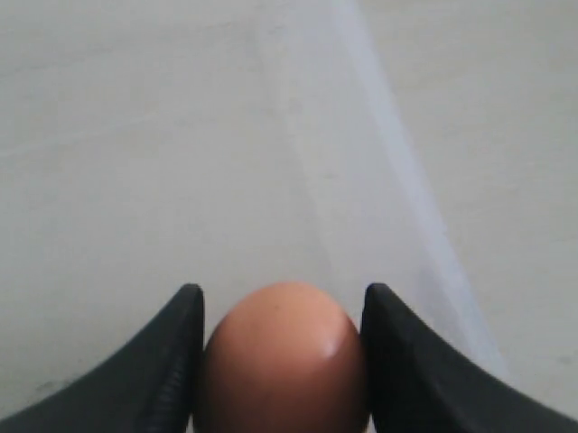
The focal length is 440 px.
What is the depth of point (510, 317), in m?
0.160
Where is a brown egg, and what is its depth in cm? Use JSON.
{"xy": [285, 363], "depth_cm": 9.2}
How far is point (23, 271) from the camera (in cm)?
16.6
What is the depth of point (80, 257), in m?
0.168
